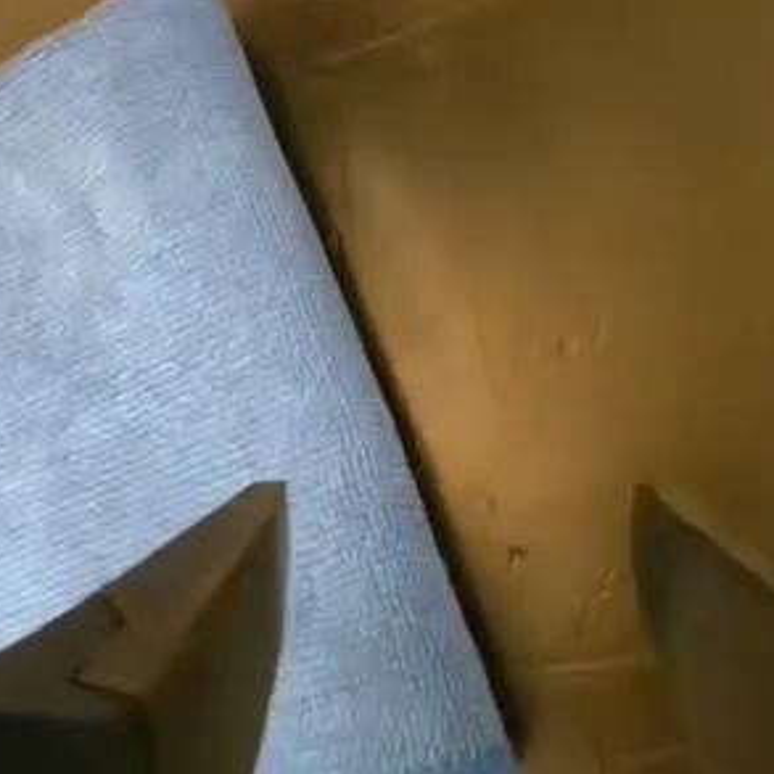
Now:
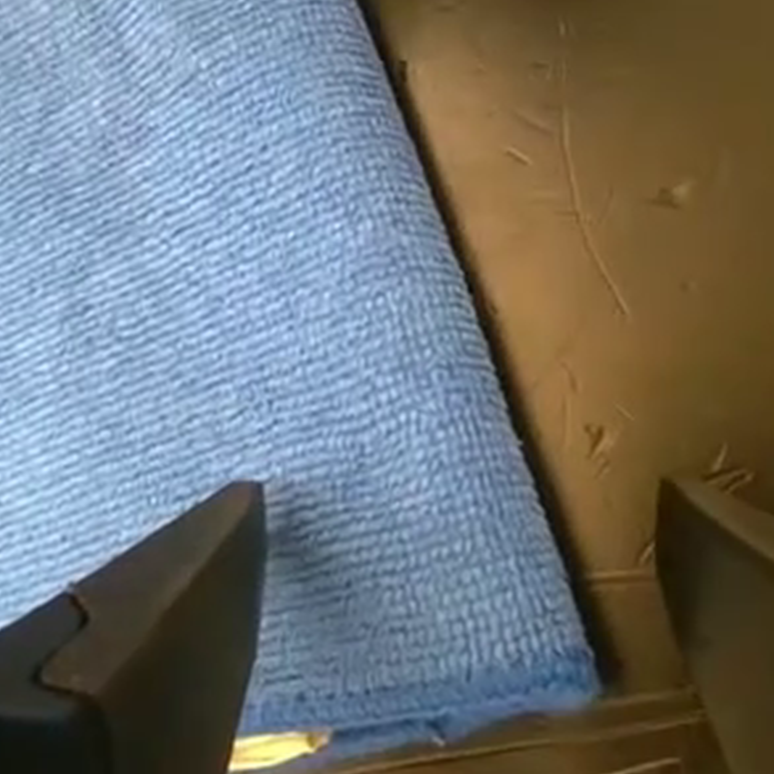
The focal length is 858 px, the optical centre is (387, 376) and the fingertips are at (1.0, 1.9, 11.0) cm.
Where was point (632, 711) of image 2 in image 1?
out of view
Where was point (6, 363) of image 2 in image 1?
out of view
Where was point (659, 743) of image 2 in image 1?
out of view
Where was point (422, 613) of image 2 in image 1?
[366, 723]
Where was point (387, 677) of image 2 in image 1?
out of view
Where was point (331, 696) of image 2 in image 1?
out of view
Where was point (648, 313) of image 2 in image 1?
[556, 453]
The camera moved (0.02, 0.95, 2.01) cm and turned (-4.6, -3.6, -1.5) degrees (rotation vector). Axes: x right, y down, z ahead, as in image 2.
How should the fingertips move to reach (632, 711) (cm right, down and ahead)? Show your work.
Same point in image 1: out of view, so can't triangulate
Depth by eye ≈ 9.7 cm
Right of the camera = (x - centre x) × depth / focal length = (632 - 387) × 9.7 / 858 = 2.8 cm
Down from the camera = (y - centre y) × depth / focal length = (711 - 376) × 9.7 / 858 = 3.8 cm
From the fingertips = (right, down, depth) - fingertips = (2.8, 3.8, 9.7) - (1.0, 1.9, 11.0) = (1.8, 1.9, -1.3) cm
Would the fingertips close on that exact spot? maybe
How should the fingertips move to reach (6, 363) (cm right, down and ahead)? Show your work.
Same point in image 1: out of view, so can't triangulate
Depth by eye ≈ 13.0 cm
Right of the camera = (x - centre x) × depth / focal length = (6 - 387) × 13.0 / 858 = -5.8 cm
Down from the camera = (y - centre y) × depth / focal length = (363 - 376) × 13.0 / 858 = -0.2 cm
From the fingertips = (right, down, depth) - fingertips = (-5.8, -0.2, 13.0) - (1.0, 1.9, 11.0) = (-6.8, -2.1, 2.0) cm
Would the fingertips close on that exact spot? no
